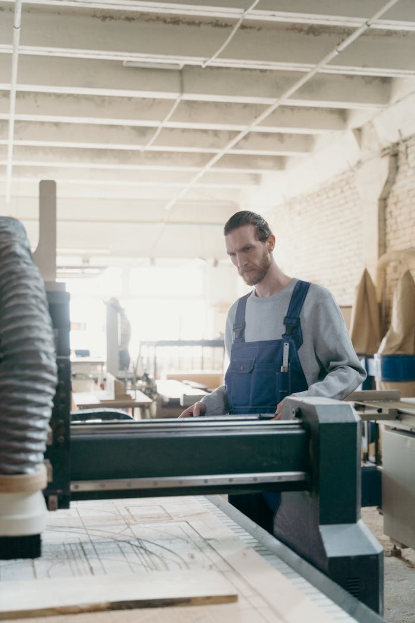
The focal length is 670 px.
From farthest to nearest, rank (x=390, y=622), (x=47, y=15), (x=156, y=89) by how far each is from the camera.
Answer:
(x=156, y=89), (x=47, y=15), (x=390, y=622)

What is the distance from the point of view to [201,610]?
1182 millimetres

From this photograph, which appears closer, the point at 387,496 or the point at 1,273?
the point at 1,273

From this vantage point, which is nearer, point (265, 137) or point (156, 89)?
point (156, 89)

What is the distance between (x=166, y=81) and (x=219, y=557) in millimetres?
6301

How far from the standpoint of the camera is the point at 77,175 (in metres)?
10.7

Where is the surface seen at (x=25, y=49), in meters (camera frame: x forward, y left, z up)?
(5.89, 1.60, 2.30)

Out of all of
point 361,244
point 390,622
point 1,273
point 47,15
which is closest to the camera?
point 1,273

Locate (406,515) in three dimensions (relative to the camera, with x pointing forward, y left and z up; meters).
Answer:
(3.97, -1.18, -1.21)

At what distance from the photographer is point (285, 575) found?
1361 millimetres

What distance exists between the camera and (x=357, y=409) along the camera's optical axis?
14.5ft

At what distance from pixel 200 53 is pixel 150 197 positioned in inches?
246

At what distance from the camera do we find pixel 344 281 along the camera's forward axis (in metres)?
9.01

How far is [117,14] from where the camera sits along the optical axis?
591 centimetres

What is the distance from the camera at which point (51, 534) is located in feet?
5.20

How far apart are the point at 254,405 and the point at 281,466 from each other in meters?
0.99

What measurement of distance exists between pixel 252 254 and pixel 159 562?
56.0 inches

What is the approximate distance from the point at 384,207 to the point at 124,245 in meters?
6.73

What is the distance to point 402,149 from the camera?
761cm

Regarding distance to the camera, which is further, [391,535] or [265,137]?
[265,137]

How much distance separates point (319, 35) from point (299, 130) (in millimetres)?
2149

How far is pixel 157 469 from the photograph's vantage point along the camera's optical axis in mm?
1361

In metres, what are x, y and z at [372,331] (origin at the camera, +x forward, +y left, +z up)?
(7.53, -1.85, -0.22)
